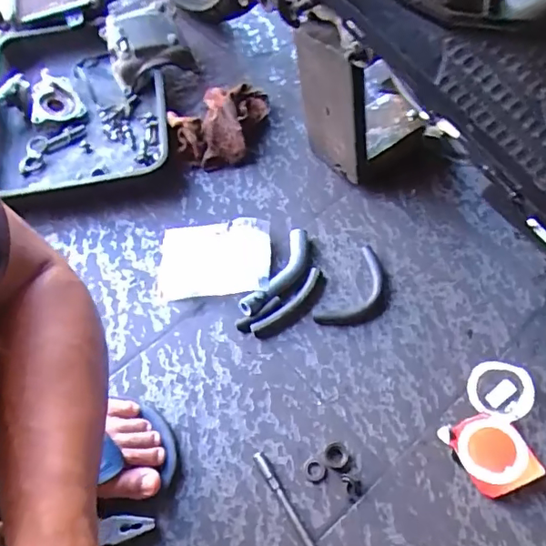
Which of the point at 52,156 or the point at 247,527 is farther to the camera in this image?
the point at 52,156

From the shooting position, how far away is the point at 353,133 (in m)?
0.690

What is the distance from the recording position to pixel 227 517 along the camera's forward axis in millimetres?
554

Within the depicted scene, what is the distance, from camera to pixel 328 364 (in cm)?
63.0

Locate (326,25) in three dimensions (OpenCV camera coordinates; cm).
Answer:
(6.3, -29.4, 61.5)

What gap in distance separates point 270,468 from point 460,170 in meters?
0.482

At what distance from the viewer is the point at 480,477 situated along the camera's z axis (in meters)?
0.547

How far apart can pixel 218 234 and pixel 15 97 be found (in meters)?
0.408

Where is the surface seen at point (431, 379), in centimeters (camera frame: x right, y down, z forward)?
(19.0, 12.7, 61.7)

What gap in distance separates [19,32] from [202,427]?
0.757 m

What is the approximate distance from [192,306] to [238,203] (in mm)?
177

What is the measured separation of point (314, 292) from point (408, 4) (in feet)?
1.211

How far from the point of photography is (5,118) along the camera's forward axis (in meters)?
0.821

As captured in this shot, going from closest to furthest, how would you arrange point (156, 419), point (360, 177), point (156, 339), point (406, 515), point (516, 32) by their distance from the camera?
point (516, 32) → point (406, 515) → point (156, 419) → point (156, 339) → point (360, 177)

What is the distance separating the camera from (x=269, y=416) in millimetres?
604

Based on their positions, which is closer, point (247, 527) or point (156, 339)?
point (247, 527)

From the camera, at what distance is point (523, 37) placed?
1.268 feet

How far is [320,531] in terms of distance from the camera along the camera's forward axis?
54.4 cm

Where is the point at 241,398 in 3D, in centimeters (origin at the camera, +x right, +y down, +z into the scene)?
(-3.7, 14.9, 61.6)

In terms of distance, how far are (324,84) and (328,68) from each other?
3.0 cm

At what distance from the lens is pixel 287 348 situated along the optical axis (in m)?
0.644

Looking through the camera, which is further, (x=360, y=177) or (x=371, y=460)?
(x=360, y=177)

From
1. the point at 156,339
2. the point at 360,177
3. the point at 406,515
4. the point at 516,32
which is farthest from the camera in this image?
the point at 360,177
